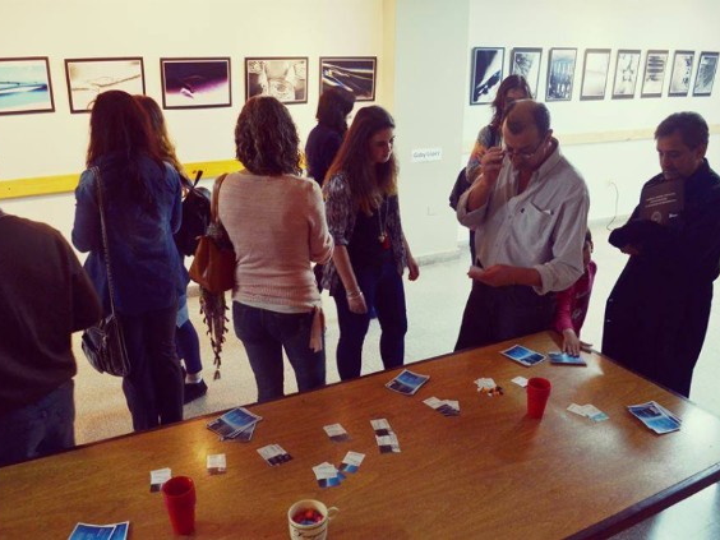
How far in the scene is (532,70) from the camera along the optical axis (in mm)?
5892

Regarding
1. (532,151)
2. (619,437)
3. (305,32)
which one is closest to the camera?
(619,437)

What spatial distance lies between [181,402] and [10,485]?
1.18 meters

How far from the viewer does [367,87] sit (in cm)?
497

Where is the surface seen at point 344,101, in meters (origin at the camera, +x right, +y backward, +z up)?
(-0.09, -3.42, 0.94)

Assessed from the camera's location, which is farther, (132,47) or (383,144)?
(132,47)

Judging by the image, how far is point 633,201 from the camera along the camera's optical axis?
291 inches

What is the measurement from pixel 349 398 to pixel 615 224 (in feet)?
20.5

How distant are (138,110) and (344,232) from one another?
2.93 feet

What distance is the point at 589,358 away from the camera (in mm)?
2133

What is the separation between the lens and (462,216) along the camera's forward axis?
240cm

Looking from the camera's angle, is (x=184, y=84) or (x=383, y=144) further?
(x=184, y=84)

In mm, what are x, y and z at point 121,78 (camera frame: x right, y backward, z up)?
(-1587, -4078, 1276)

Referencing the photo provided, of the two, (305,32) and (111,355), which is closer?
(111,355)

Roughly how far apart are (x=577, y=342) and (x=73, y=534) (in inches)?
64.7

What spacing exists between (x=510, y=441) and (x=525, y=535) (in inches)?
13.6

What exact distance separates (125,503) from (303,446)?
45 centimetres

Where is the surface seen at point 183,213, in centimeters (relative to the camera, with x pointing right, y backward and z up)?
(-76, -262, 24)

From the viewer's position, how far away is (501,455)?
5.32 ft

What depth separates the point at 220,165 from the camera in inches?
182

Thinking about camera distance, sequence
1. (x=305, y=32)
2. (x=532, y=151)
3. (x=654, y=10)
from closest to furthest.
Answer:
(x=532, y=151), (x=305, y=32), (x=654, y=10)

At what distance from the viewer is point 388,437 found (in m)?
1.68

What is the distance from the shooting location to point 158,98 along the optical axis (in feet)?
14.0
